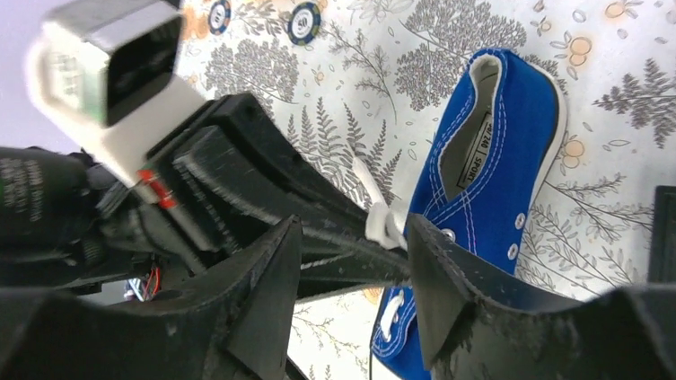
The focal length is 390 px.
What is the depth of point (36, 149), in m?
0.19
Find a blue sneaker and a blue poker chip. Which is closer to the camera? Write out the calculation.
Blue sneaker: pixel (498, 137), depth ≈ 19.0 cm
Blue poker chip: pixel (302, 30), depth ≈ 36.1 cm
Depths: 19.0 < 36.1
Closer: blue sneaker
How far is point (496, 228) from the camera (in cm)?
20.0
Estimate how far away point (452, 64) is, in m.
0.27
